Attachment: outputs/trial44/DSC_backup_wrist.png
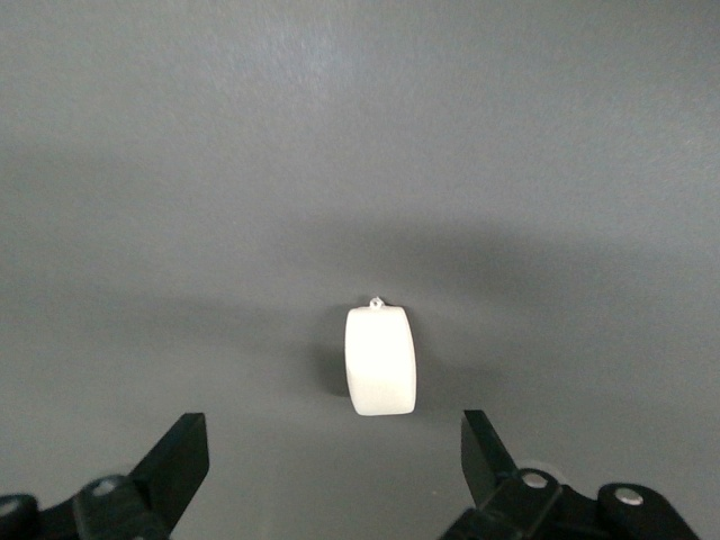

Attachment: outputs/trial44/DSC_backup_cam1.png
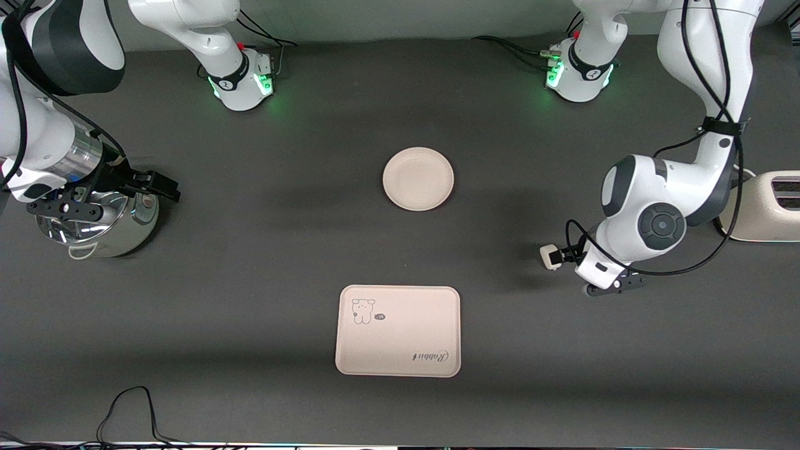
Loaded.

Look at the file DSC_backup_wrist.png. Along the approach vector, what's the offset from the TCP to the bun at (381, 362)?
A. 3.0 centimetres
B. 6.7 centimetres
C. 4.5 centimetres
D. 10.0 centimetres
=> B
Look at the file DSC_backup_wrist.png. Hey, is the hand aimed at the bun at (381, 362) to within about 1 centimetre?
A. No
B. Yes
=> A
